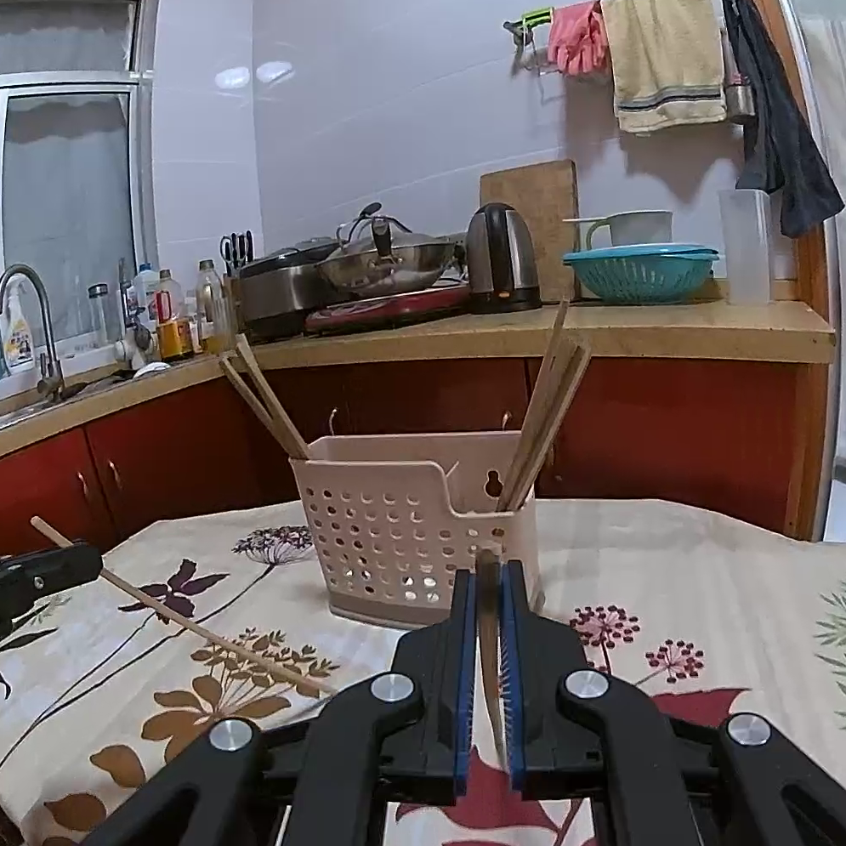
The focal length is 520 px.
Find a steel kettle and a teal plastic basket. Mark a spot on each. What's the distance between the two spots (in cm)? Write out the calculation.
Steel kettle: at (502, 264), depth: about 97.9 cm
Teal plastic basket: at (619, 275), depth: about 89.0 cm
Offset in the image plane: about 21.7 cm
Depth offset = 97.9 - 89.0 = 8.9 cm
Distance = sqrt(offset in the image plane^2 + depth offset^2) = sqrt(21.7^2 + 8.9^2) = 23.5 cm
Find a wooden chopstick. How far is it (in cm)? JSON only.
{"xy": [269, 394], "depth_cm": 35.4}
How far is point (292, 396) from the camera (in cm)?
98.7
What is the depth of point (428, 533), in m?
0.37
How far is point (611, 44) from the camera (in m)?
0.85
